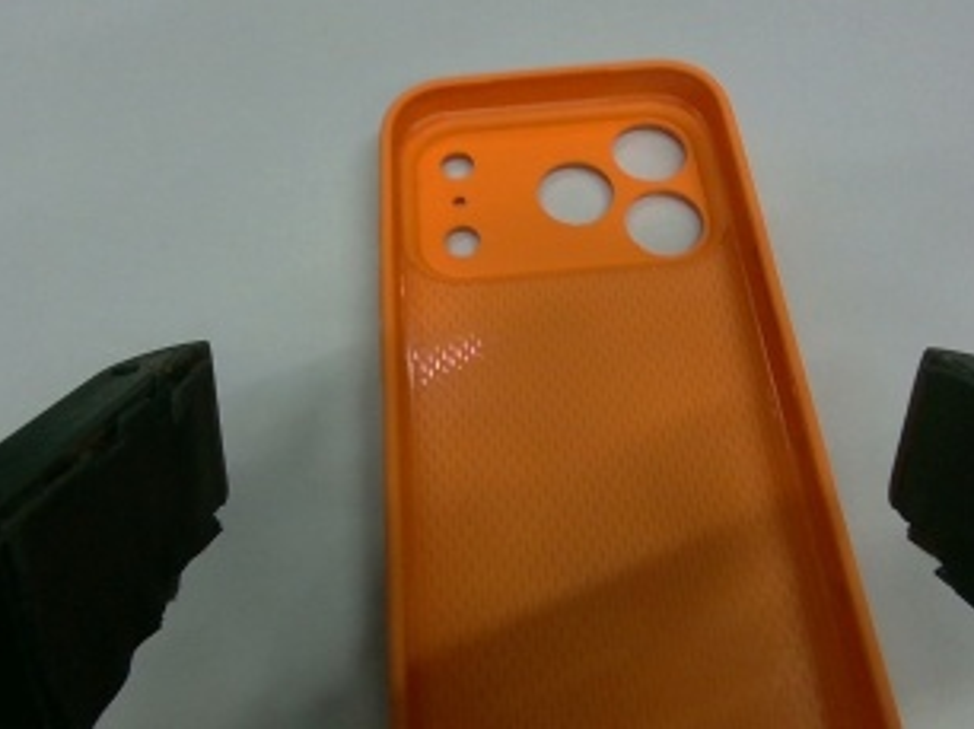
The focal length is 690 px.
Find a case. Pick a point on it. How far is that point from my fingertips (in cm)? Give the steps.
Where the fingertips would meet: pixel (552, 394), depth ≈ 11.4 cm
Case: pixel (599, 409), depth ≈ 13.2 cm
Forward = object depth - fingertip depth = 13.2 - 11.4 = 1.8 cm
Right of the fingertips ≈ 1.1 cm
Down from the fingertips ≈ 0.4 cm
Distance = √(forward² + right² + down²) = √(1.8² + 1.1² + 0.4²) = 2.1 cm
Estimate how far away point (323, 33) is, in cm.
18.1
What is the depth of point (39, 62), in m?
0.183
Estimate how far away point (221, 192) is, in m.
0.160
